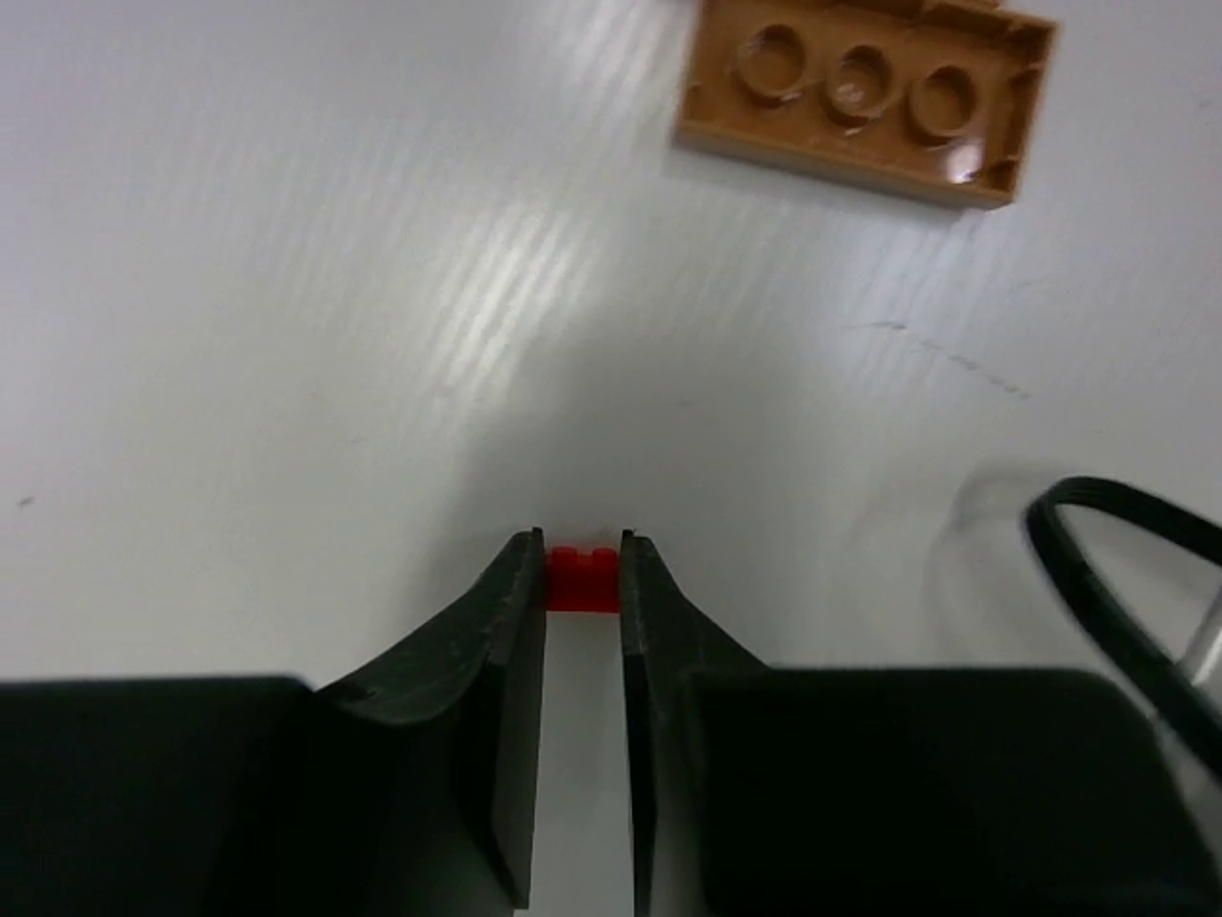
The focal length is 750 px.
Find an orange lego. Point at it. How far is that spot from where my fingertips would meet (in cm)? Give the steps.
Where the fingertips would meet: pixel (584, 552), depth ~ 14.9 cm
Orange lego: pixel (902, 96), depth ~ 13.4 cm
Forward = object depth - fingertip depth = 13.4 - 14.9 = -1.5 cm
Right of the fingertips ~ 5.8 cm
Down from the fingertips ~ -8.4 cm
Distance = sqrt(forward**2 + right**2 + down**2) = sqrt((-1.5)**2 + 5.8**2 + (-8.4)**2) = 10.3 cm
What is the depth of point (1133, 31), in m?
0.14
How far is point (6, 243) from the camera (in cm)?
13.8
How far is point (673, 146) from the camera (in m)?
0.14
